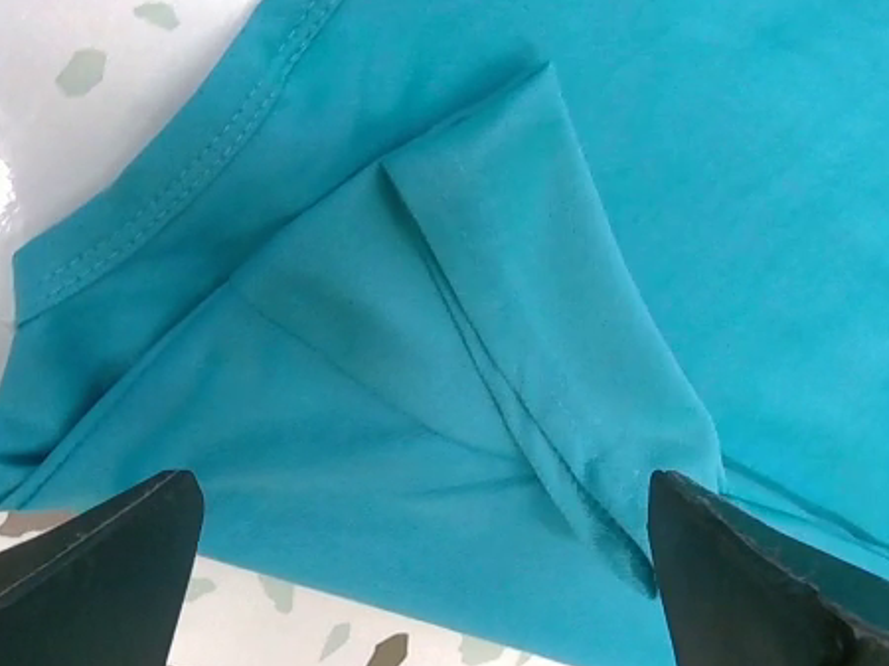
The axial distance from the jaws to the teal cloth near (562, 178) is 3.5 in.
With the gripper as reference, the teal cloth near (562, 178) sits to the right.
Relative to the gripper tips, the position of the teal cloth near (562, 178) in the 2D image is higher.
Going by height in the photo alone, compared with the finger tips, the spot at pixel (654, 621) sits lower.
